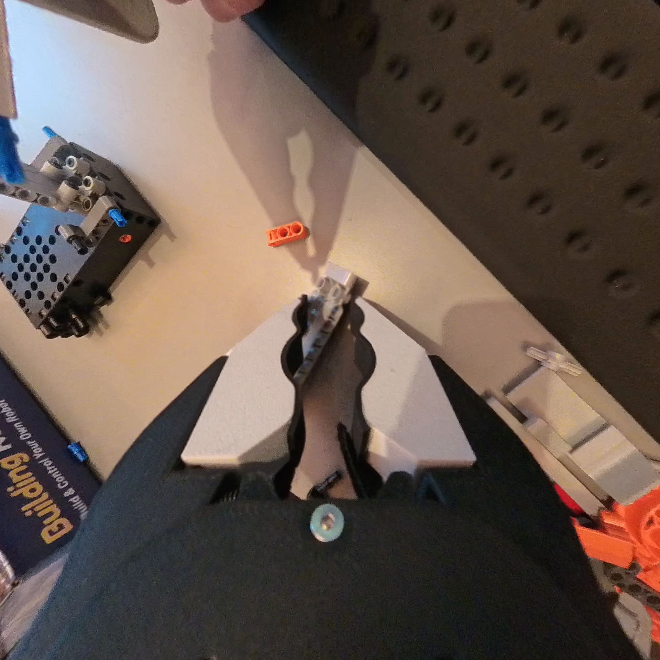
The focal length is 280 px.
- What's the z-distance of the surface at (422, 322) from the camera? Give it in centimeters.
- 15 cm
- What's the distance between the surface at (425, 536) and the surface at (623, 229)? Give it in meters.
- 0.14 m
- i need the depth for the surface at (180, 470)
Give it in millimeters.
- 62 mm
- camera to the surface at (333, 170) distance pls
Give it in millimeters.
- 151 mm
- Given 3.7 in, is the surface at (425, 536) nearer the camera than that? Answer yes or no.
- yes
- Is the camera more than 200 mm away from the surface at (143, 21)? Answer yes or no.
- no
